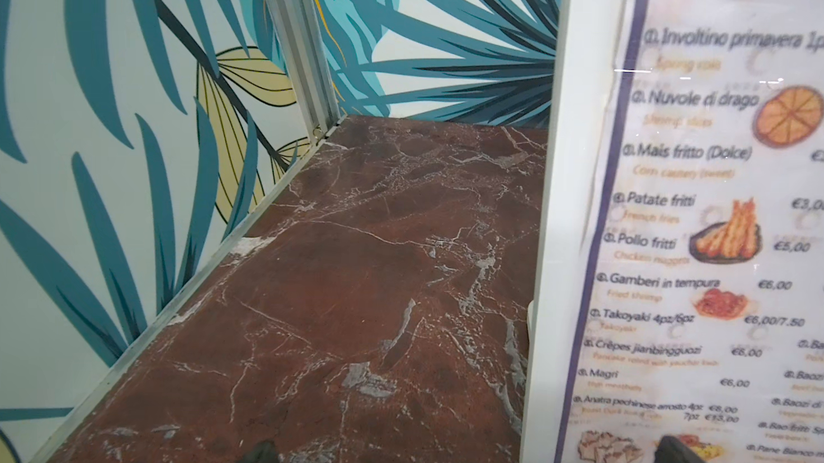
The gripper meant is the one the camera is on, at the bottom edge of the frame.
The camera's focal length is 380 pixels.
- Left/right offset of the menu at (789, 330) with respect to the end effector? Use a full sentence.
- The TCP must translate sideways to align with the menu, by 10.4 cm right.
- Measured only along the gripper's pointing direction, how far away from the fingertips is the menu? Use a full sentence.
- The axial distance from the jaws to the menu is 3.3 cm.
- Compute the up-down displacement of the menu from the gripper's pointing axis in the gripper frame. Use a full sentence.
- In the wrist view, the vertical jog that puts the tool tip in line with the menu is 0.9 cm up.
